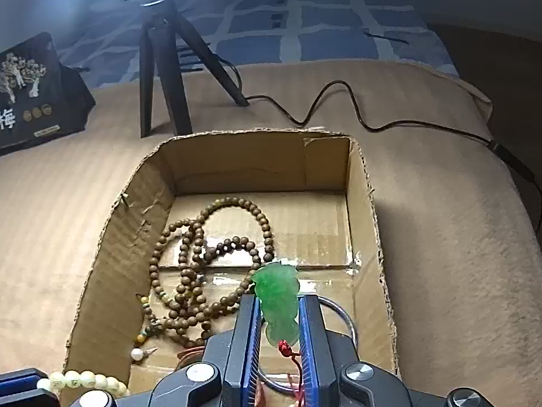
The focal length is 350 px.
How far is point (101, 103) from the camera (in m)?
0.458
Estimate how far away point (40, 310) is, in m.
0.253
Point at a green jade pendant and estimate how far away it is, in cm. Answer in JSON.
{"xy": [278, 301], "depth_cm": 13.2}
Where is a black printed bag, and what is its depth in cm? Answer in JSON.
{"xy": [14, 99], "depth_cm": 37.1}
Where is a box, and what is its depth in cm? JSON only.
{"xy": [98, 257], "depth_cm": 20.8}
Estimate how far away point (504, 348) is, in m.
0.197
